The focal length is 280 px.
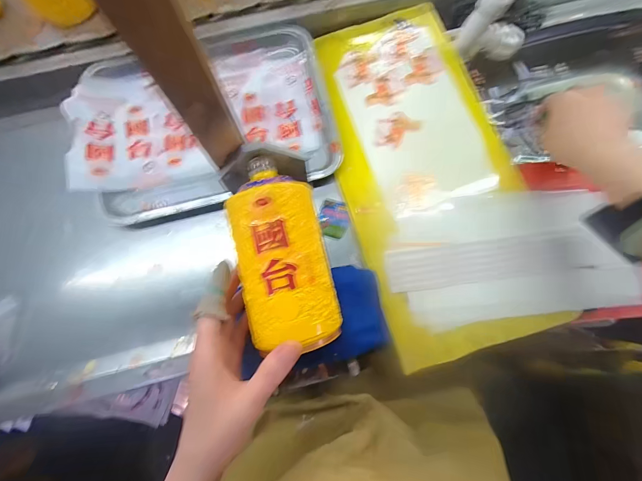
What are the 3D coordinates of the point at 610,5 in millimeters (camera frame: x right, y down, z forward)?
(540, -438, 530)

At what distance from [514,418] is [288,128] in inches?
27.28

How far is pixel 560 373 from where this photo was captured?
0.56 metres

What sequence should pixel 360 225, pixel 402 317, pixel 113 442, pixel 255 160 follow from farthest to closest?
pixel 113 442, pixel 360 225, pixel 402 317, pixel 255 160

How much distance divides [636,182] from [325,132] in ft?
1.15

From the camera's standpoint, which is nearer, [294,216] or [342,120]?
[294,216]

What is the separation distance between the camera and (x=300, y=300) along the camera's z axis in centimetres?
24.8

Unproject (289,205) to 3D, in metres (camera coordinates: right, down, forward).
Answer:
(-0.028, -0.031, 0.256)

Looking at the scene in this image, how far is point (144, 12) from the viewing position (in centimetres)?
15.9

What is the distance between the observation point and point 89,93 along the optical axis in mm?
410

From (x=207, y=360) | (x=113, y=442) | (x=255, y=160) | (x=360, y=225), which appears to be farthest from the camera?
(x=113, y=442)

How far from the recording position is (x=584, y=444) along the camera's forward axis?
517 millimetres

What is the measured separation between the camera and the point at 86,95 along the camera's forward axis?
407 mm

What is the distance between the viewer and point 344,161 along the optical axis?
15.89 inches

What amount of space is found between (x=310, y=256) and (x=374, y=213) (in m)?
0.17

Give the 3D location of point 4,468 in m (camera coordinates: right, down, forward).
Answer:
(-0.785, 0.565, 0.705)

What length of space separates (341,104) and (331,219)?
0.17 meters

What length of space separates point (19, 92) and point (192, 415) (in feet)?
2.64

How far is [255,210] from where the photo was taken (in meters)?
0.25

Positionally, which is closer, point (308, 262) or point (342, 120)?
point (308, 262)

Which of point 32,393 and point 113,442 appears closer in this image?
point 32,393

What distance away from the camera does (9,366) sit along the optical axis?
370 mm

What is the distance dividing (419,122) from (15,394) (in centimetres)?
66.7
